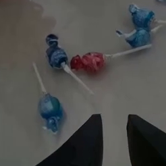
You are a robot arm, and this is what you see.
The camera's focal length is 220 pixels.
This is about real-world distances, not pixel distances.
Distance between point (65, 35) and point (58, 106) please
No need to be exact. Tell me briefly.
Answer: About 4 inches.
Compute the depth of point (15, 108) in camera coordinates. No need to be exact. Tell me briefly.
Answer: Depth: 8 inches.
Point (93, 148) is how far from point (92, 86)? No need to be exact. Tell me briefly.
Answer: About 6 inches apart.
between point (92, 86) and point (121, 146) which is further from camera
Tell me briefly.
Answer: Point (92, 86), it's more distant.
